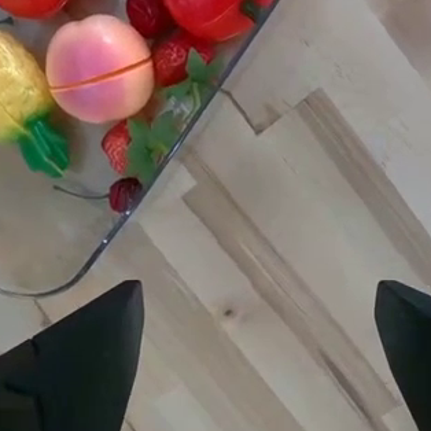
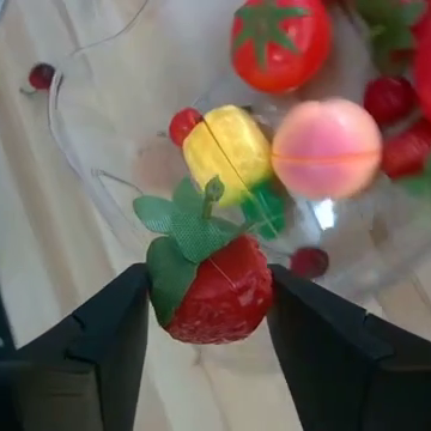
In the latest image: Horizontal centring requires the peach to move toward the left.
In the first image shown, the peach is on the left.
